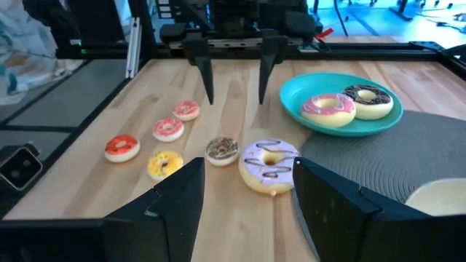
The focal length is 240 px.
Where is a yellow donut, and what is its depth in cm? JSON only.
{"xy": [165, 162], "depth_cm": 32.5}
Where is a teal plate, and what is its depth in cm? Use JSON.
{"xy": [309, 84], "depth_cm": 47.9}
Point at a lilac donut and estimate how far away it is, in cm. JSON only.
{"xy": [269, 155], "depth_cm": 31.6}
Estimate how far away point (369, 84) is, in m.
0.448
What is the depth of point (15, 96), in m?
2.249
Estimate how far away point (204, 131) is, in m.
0.394
